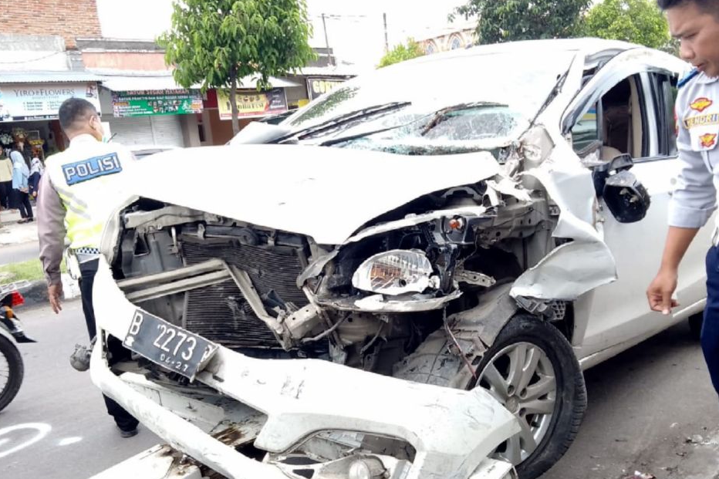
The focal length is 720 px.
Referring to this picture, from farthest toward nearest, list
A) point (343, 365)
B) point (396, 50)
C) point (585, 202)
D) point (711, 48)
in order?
1. point (396, 50)
2. point (585, 202)
3. point (343, 365)
4. point (711, 48)

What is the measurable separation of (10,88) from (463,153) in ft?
46.9

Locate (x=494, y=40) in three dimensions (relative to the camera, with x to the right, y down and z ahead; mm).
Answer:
(3602, -5292, 19175)

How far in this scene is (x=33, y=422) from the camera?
427cm

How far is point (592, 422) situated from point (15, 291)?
356 centimetres

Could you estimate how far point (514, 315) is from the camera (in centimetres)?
262

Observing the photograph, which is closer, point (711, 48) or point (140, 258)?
point (711, 48)

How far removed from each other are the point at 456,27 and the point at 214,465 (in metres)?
37.7

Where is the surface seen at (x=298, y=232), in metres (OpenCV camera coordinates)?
(-0.19, -0.02, 2.28)

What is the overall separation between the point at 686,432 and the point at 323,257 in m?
2.17

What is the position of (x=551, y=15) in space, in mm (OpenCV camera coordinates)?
(4911, -5705, 18408)

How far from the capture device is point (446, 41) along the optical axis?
3805 centimetres

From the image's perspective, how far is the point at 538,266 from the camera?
2622mm

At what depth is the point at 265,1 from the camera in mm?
10532

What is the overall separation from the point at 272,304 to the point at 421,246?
648mm

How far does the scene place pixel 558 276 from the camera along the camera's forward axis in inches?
105

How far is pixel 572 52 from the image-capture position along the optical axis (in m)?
3.65

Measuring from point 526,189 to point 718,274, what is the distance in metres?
0.75

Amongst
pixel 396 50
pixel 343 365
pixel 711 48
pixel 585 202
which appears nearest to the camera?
pixel 711 48

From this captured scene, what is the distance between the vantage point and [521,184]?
107 inches

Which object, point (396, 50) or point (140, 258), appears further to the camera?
point (396, 50)

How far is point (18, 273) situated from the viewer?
8446 mm
